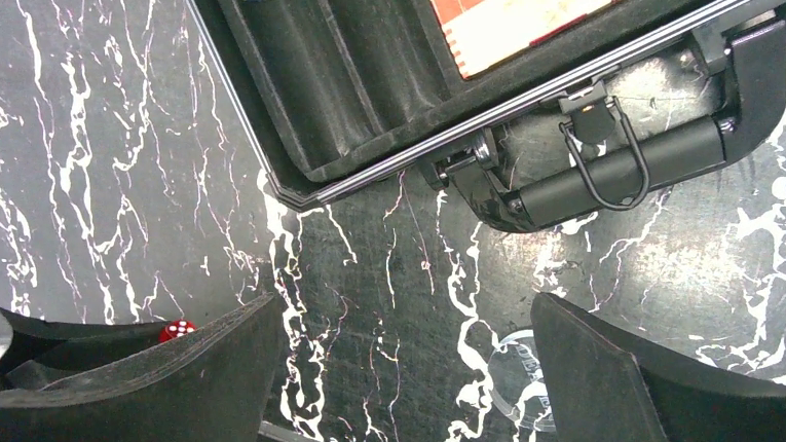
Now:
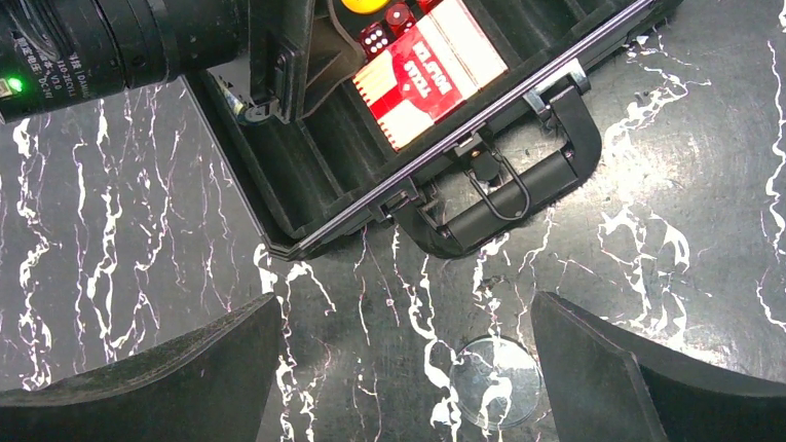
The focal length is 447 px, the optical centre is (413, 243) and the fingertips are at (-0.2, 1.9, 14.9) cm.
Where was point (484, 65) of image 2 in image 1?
out of view
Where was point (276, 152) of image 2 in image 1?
[289, 45]
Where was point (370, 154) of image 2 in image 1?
[423, 70]
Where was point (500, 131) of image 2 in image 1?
[624, 68]
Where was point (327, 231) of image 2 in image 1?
[357, 184]
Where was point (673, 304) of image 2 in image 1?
out of view
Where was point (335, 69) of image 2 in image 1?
out of view
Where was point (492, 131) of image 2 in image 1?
[617, 72]
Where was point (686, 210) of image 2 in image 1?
out of view
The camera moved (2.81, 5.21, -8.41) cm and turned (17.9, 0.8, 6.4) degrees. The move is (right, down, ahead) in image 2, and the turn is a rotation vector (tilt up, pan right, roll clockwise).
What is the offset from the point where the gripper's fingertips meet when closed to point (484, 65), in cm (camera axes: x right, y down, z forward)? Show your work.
Match in image 1: out of view, so can't triangulate
Estimated depth ~ 28.5 cm
Right of the camera = (x - centre x) * depth / focal length = (484 - 413) * 28.5 / 447 = 4.5 cm
Down from the camera = (y - centre y) * depth / focal length = (65 - 243) * 28.5 / 447 = -11.3 cm
Offset = (right, down, depth) - fingertips = (4.5, -11.3, 28.5) - (-0.2, 1.9, 14.9) = (4.7, -13.2, 13.6) cm
Would the fingertips close on that exact spot? no
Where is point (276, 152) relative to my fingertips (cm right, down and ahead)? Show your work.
Match in image 1: (289, 45)
Lens distortion: small
Corrected for the turn = (289, 45) rotated by (-17.9, -0.8, -6.4) degrees = (280, 209)
Parallax in y = 209 - 152 = 57 px
Pixels from centre = 209 - 243 = -34 px
Depth = (focal length * move down - pixels from centre * move ahead) / parallax = (447 * 5.21 - (-34) * (-8.41)) / 57 = (2328.87 - 285.94) / 57 = 2042.93 / 57 = 35.8 cm
Right of the camera = (x - centre x) * depth / focal length = (276 - 413) * 35.8 / 447 = -11.0 cm
Down from the camera = (y - centre y) * depth / focal length = (152 - 243) * 35.8 / 447 = -7.3 cm
Offset = (right, down, depth) - fingertips = (-11.0, -7.3, 35.8) - (-0.2, 1.9, 14.9) = (-10.8, -9.2, 20.9) cm
Would the fingertips close on that exact spot? no
